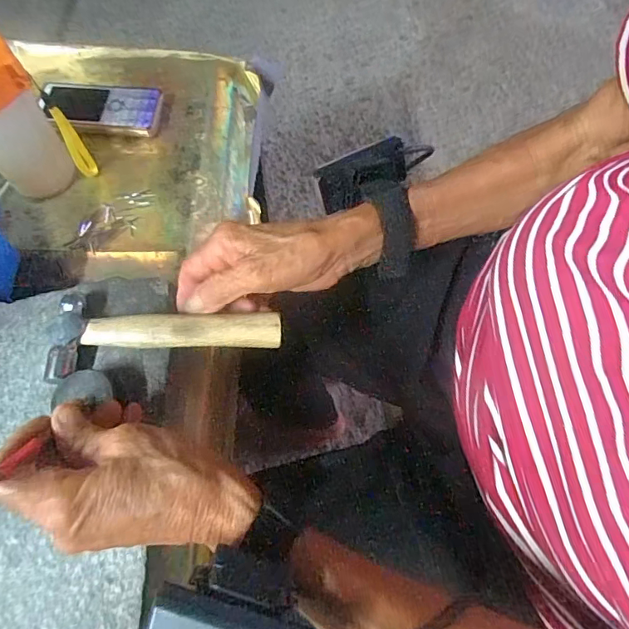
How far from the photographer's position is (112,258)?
402mm

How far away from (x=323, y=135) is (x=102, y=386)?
102.7 cm

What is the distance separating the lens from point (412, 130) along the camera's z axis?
1.20 m

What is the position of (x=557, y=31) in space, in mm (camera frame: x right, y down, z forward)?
(668, -780, 1307)

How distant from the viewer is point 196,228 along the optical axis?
0.42 metres

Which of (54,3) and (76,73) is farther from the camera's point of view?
(54,3)

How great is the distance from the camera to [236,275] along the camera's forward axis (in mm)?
290

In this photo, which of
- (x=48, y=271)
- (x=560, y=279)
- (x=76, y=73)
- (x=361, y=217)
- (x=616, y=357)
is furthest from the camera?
(x=76, y=73)

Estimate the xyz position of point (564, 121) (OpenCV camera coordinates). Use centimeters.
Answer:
(16.5, -12.8, 31.7)

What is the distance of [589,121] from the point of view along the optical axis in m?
0.30

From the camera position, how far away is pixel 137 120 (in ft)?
1.47

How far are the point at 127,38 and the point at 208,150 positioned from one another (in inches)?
44.06

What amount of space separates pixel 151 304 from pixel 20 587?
7.03 inches

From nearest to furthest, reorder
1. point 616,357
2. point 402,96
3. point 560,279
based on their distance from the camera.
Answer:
point 616,357 → point 560,279 → point 402,96

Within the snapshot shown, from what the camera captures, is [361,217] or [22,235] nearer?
[361,217]

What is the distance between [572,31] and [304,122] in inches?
31.36

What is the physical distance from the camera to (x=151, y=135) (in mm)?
457

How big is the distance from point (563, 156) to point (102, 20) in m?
1.52

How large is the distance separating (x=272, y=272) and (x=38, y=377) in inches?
6.74

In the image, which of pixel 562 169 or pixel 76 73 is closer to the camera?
pixel 562 169

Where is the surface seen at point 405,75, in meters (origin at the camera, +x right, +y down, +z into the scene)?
(0.242, -0.648, 1.266)

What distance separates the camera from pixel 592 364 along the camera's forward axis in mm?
227

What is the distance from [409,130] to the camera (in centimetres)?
120.1
